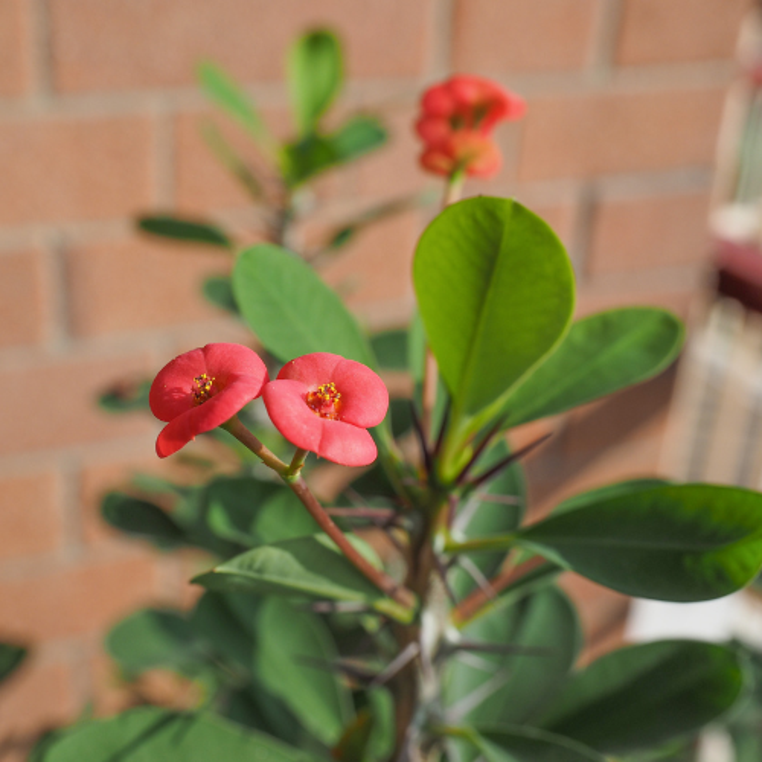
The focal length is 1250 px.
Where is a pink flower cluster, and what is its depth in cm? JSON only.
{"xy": [290, 400], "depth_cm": 23.8}
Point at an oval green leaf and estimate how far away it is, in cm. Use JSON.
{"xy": [299, 575], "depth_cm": 28.9}
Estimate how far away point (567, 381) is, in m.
0.348
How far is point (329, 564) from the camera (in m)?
0.298
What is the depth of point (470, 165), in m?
0.346
